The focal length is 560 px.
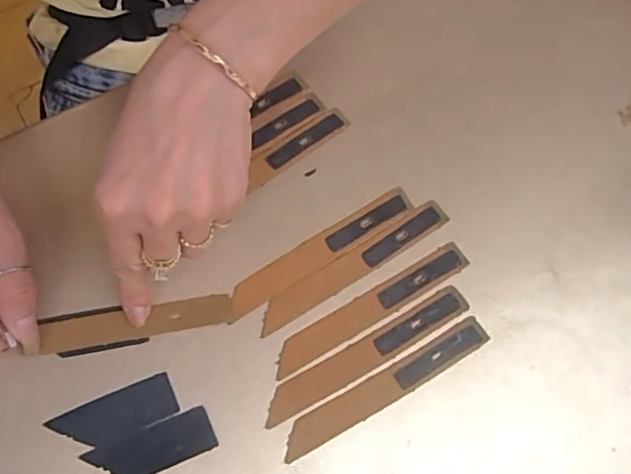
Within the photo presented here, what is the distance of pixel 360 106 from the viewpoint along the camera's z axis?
1.173 ft

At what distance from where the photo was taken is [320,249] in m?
0.321

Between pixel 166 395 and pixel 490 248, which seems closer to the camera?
pixel 166 395

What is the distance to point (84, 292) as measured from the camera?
0.294 metres

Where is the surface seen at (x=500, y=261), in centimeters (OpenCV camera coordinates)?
(10.4, 1.4, 33.7)

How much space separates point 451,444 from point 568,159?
0.188 metres

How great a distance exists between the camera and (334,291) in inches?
12.36

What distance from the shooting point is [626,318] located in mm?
338

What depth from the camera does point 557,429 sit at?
1.026 ft

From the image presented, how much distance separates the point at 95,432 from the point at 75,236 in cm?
10.9

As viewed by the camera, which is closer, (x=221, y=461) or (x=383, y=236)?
(x=221, y=461)

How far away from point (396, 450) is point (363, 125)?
0.190m

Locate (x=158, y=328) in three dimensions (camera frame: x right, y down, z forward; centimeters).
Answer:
(-8.5, 4.9, 29.3)

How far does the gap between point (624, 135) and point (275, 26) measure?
0.802 ft

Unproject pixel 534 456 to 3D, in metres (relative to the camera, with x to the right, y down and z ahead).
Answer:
(0.113, 0.116, 0.306)

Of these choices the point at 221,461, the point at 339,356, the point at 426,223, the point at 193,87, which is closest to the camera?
the point at 193,87

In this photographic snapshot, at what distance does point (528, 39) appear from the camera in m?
0.392

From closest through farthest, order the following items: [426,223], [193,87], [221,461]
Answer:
[193,87] → [221,461] → [426,223]

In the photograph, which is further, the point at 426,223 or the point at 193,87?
the point at 426,223

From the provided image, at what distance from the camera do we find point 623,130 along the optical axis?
1.248 ft

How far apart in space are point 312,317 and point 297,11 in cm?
15.5

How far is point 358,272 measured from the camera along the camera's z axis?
0.321 m

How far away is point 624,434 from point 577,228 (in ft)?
0.379
